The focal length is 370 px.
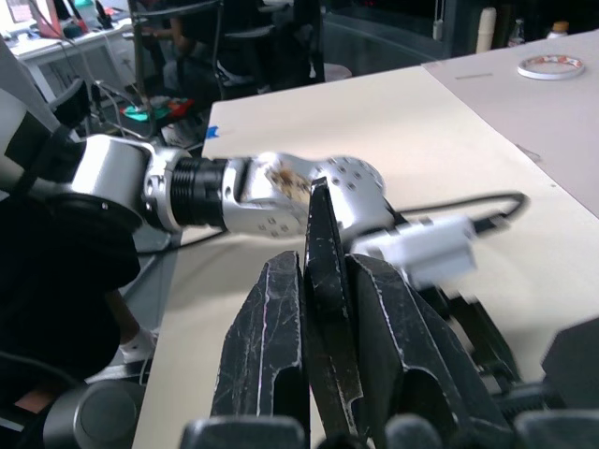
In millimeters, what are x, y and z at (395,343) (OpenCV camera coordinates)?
(16, 20, 61)

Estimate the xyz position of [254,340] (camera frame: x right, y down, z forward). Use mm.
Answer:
(-8, 20, 63)

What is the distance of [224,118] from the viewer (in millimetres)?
623

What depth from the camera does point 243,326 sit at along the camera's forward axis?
0.220 feet

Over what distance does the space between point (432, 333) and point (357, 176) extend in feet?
0.664

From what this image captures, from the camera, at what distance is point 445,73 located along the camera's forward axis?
631mm

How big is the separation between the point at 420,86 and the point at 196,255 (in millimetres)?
462

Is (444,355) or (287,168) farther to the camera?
(287,168)

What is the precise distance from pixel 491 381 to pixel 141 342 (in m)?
1.092

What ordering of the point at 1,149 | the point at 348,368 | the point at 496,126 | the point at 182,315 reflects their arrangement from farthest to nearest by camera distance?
the point at 496,126 → the point at 182,315 → the point at 1,149 → the point at 348,368

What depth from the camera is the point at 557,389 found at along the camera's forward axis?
0.137 m

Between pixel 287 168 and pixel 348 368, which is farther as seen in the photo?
pixel 287 168

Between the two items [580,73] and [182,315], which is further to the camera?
[580,73]

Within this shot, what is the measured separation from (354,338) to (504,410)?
0.374ft

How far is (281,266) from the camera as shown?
0.082 m

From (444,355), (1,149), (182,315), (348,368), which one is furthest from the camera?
(182,315)

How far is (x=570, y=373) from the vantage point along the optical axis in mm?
130

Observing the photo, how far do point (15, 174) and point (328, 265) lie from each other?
26.0 cm

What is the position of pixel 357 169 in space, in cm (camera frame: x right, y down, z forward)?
(4.0, -3.7, 26.4)

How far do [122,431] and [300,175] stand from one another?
31.1 centimetres

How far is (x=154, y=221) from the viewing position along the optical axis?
284 mm

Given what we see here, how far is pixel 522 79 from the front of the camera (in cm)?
56.5

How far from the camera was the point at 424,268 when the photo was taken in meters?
0.179
